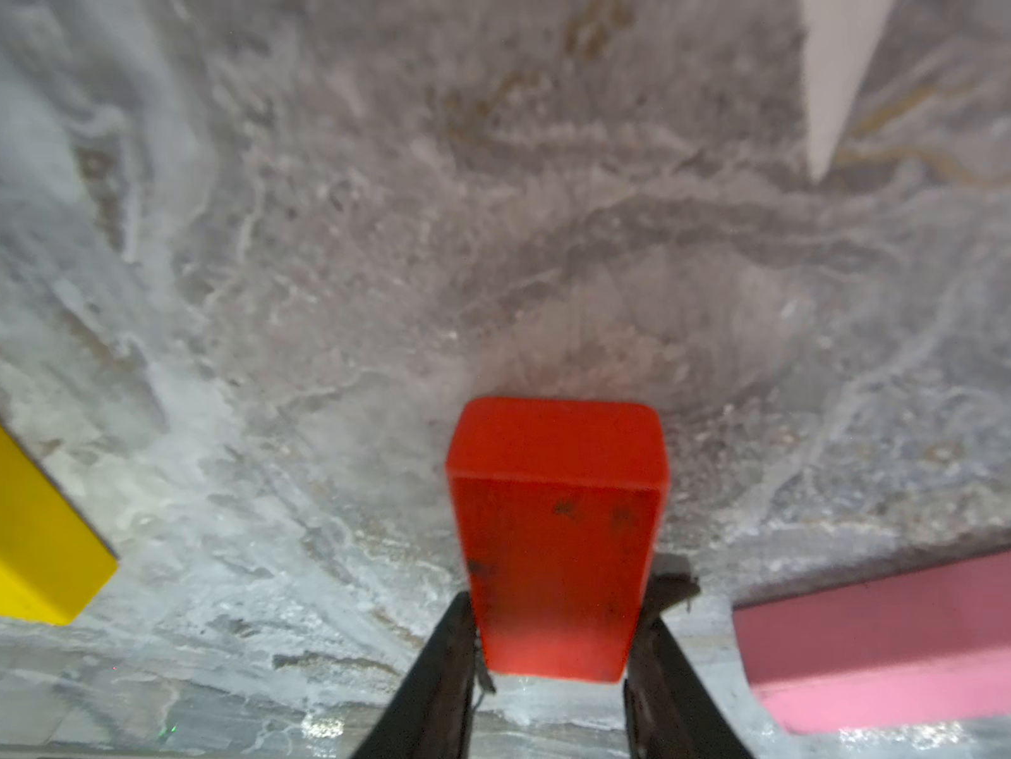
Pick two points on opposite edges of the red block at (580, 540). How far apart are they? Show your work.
Physical size: about 2.8 cm
Endpoints: (459, 535), (652, 544)
Apparent size = sqrt((652 - 459)^2 + (544 - 535)^2) = 193 px
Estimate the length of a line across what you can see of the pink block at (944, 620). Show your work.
Physical size: about 2.8 cm
Endpoints: (937, 567), (959, 718)
Apparent size = sqrt((959 - 937)^2 + (718 - 567)^2) = 153 px
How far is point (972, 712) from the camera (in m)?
0.08
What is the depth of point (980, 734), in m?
0.12
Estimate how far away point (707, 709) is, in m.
0.06
